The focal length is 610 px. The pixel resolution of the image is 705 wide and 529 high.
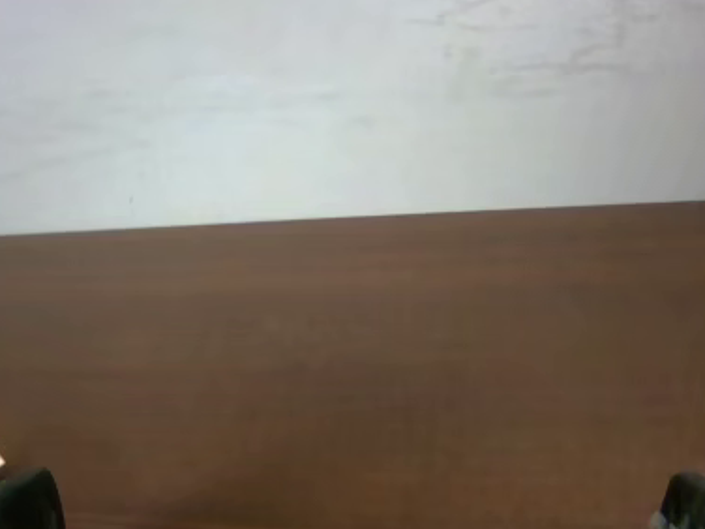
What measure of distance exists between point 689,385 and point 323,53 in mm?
411

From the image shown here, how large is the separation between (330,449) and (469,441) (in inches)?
3.12

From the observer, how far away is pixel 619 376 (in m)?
0.373

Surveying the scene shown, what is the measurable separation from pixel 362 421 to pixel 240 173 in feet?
1.155

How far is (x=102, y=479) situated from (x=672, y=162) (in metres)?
0.544

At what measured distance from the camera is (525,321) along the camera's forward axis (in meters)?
0.437

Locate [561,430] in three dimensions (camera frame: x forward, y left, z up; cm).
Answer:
(33.8, -11.8, -9.4)

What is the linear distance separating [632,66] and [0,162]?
64.6 centimetres

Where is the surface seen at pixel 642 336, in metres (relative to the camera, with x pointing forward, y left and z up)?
(0.405, -0.196, -0.049)

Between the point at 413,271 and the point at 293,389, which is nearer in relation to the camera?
the point at 293,389

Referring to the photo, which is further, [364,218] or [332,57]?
[364,218]

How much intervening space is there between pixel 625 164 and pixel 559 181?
61 mm

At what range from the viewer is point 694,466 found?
11.97 inches

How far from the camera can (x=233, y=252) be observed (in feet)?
1.971

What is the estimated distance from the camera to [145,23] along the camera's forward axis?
580 mm

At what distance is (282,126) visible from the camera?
0.608 meters

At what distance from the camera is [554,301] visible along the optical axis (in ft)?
1.496

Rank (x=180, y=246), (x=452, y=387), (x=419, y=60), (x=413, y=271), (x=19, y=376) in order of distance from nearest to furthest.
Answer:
(x=452, y=387) → (x=19, y=376) → (x=413, y=271) → (x=419, y=60) → (x=180, y=246)

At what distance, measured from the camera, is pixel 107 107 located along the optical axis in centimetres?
62.4

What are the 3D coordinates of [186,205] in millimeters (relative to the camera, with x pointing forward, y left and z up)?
(662, 178, 63)

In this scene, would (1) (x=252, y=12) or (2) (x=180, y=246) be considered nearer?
(1) (x=252, y=12)

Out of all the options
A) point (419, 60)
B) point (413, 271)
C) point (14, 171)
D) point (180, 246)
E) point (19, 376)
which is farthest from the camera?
point (14, 171)

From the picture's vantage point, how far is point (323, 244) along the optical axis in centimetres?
59.1
